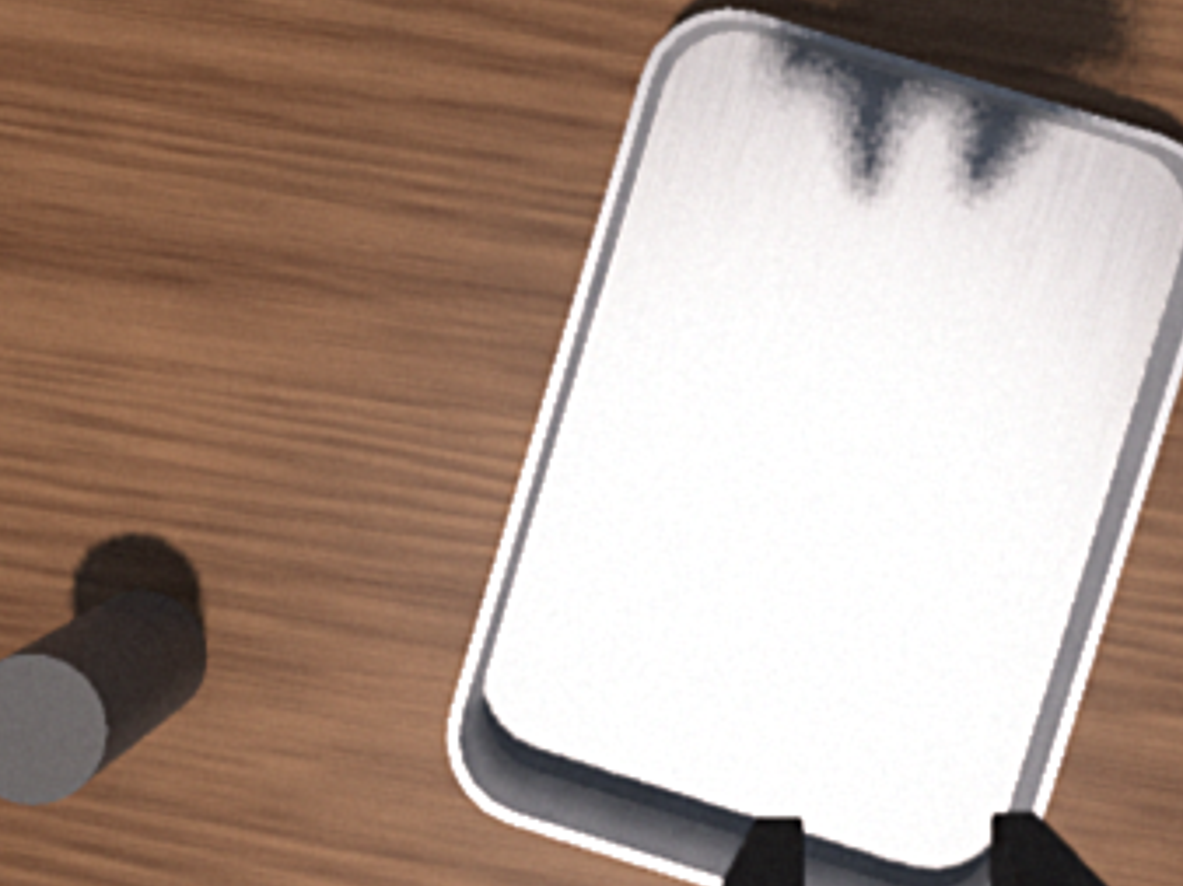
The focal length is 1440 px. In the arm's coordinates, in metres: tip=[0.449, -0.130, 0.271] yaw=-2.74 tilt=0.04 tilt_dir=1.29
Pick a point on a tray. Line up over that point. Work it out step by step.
Tray: pixel (834, 471)
Going straight down, the gripper lands at: (859, 466)
Error right in the picture ≈ -0.007 m
Error up in the picture ≈ -0.001 m
Picture right, in the arm's axes = (cos(yaw), sin(yaw)) = (cos(-2.74), sin(-2.74)) = (-0.920, -0.391)
Picture up, in the arm's axes = (-sin(yaw), cos(yaw)) = (0.391, -0.920)
Move = error right × picture right + error up × picture up = -0.007 × (-0.920, -0.391) + (-0.001) × (0.391, -0.920) = (0.006, 0.004) m
Goal = tip + move = (0.449, -0.130) + (0.006, 0.004) = (0.455, -0.126) m
Length of the move = √(0.006² + 0.004²) = 0.007 m
Lined up before the move (within 0.02 m)? 0.007 < 0.02, so yes
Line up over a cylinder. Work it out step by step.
Cylinder: pixel (82, 698)
Going straight down, the gripper lands at: (859, 466)
Error right in the picture ≈ -0.198 m
Error up in the picture ≈ -0.045 m
Picture right, in the arm's axes = (cos(yaw), sin(yaw)) = (cos(-2.74), sin(-2.74)) = (-0.920, -0.391)
Picture up, in the arm's axes = (-sin(yaw), cos(yaw)) = (0.391, -0.920)
Move = error right × picture right + error up × picture up = -0.198 × (-0.920, -0.391) + (-0.045) × (0.391, -0.920) = (0.165, 0.119) m
Goal = tip + move = (0.449, -0.130) + (0.165, 0.119) = (0.614, -0.011) m
Length of the move = √(0.165² + 0.119²) = 0.203 m
Lined up before the move (within 0.02 m)? 0.203 ≥ 0.02, so no
